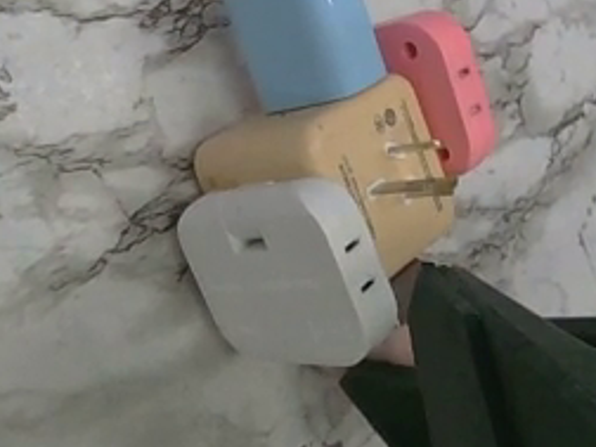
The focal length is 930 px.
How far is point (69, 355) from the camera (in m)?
0.288
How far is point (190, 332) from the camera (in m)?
0.315
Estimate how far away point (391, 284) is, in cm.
29.1
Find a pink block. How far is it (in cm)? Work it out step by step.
Pixel: (424, 46)
Edges: (409, 16), (481, 160)
Apparent size = sqrt((481 - 409)^2 + (160 - 16)^2) = 161 px
Actual size: about 5.3 cm
Distance = focal length * actual size / apparent size = 930 * 5.3 / 161 = 30.6 cm
